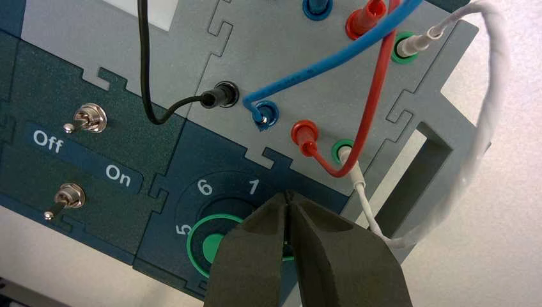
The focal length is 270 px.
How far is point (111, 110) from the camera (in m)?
0.15
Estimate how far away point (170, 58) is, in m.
0.14
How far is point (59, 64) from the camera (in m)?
0.15
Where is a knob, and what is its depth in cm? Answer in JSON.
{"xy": [89, 118], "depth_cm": 14.5}
